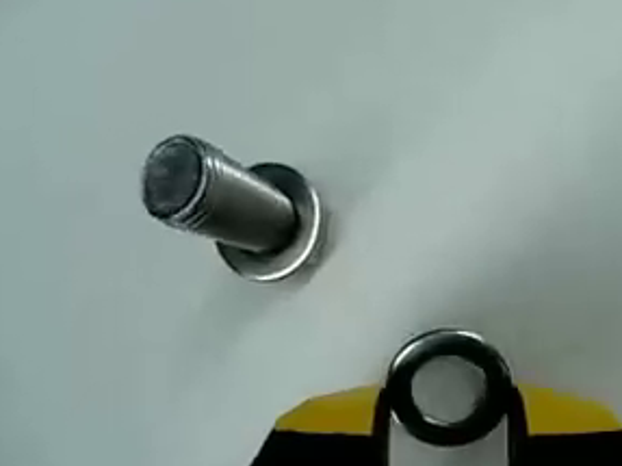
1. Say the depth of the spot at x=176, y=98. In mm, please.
179 millimeters
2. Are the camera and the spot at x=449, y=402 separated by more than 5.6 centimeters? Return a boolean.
True
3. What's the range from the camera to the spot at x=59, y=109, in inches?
8.0 inches
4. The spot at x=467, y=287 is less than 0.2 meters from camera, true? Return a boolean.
True
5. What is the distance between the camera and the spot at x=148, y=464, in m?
0.163 meters
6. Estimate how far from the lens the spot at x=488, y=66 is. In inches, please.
5.7 inches
